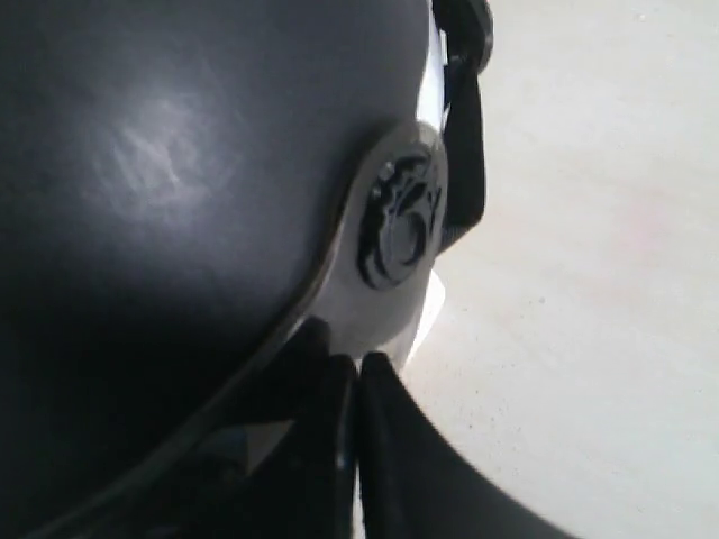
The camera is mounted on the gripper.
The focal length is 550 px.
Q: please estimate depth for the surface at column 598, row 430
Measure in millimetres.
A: ~377 millimetres
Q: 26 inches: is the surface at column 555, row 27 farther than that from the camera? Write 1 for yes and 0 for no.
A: 0
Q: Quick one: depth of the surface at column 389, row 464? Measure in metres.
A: ~0.076 metres
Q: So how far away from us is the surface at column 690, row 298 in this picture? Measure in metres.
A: ~0.393 metres
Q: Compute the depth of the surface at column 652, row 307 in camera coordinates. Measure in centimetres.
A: ~39.7 centimetres
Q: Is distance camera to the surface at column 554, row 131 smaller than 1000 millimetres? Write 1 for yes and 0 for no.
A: 1
